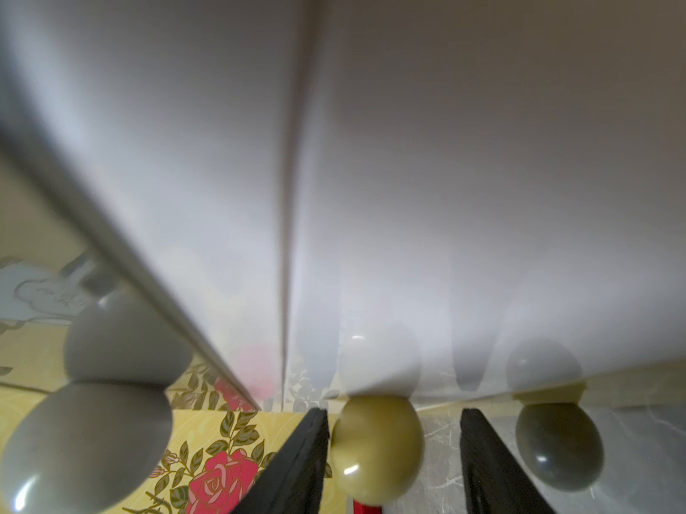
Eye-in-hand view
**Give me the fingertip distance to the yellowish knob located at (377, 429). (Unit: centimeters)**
0.7

